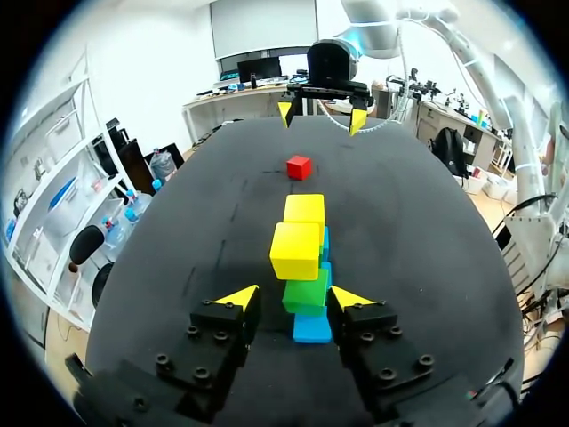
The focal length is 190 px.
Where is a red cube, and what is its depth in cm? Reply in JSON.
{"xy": [299, 166], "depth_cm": 30.4}
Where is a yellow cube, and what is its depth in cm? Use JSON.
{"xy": [295, 248], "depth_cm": 11.6}
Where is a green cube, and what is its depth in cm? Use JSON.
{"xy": [305, 295], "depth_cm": 12.3}
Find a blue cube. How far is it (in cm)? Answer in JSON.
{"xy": [313, 329], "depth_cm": 12.9}
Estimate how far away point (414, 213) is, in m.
0.249
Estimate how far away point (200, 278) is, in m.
0.199
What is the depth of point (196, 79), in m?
2.058
